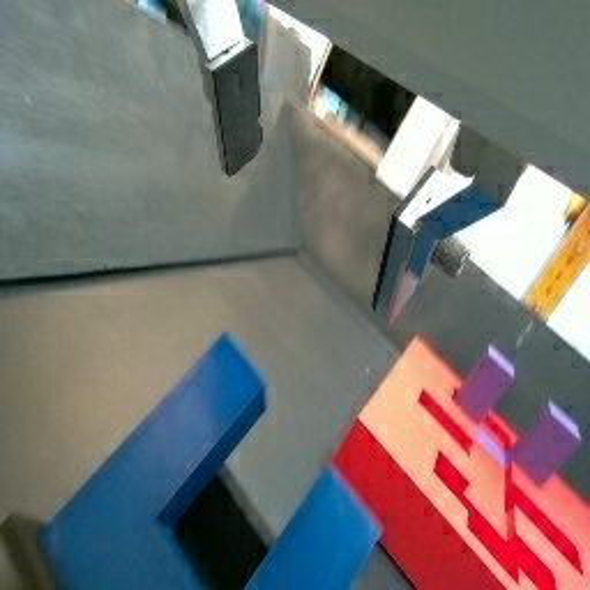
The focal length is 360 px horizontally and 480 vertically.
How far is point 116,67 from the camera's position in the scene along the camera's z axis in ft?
1.121

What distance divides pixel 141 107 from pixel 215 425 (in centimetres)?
29.6

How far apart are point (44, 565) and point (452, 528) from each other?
0.240 metres

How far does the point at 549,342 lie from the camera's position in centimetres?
48.0

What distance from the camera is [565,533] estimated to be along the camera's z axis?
1.080ft

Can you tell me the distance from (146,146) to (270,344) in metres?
0.198

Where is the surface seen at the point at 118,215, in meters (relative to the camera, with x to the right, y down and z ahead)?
(-0.155, -0.054, 0.326)

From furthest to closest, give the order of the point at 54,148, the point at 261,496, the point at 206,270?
the point at 206,270, the point at 54,148, the point at 261,496

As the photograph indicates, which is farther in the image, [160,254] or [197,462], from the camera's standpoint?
[160,254]

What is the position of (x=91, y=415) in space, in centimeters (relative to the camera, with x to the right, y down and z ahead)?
(-12.4, 5.7, 22.3)

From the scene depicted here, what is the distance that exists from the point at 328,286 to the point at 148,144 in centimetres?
31.9

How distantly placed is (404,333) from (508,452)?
0.192m

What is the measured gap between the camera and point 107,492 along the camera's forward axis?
0.490 ft

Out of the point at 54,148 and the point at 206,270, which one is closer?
the point at 54,148

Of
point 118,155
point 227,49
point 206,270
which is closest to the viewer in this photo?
point 227,49

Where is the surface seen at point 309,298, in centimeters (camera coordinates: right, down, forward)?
(3.1, 0.4, 51.4)

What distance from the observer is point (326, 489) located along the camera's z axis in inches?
6.08

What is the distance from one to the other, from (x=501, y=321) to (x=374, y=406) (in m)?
0.306

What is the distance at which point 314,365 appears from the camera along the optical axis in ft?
1.326

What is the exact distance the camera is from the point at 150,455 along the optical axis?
15.6cm

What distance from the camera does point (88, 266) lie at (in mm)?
297

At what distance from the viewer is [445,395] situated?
0.396 metres

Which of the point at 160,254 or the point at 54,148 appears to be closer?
the point at 54,148
